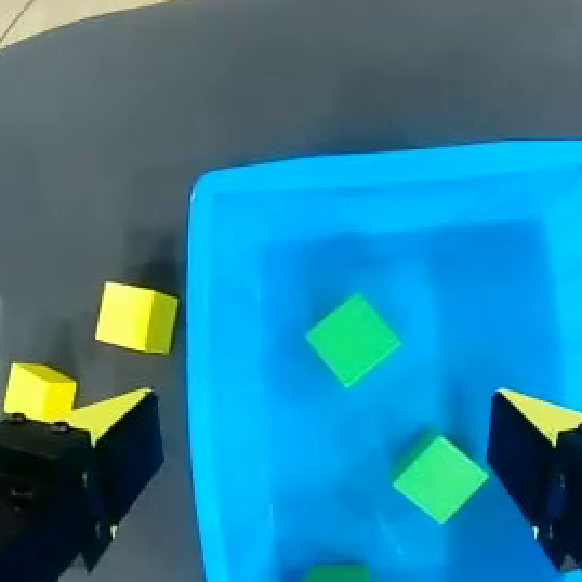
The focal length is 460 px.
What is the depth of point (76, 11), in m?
1.268
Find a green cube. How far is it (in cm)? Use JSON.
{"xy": [353, 338], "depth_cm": 18.3}
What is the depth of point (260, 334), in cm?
21.8
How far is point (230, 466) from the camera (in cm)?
15.6
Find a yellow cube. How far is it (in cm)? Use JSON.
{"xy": [137, 319], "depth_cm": 20.1}
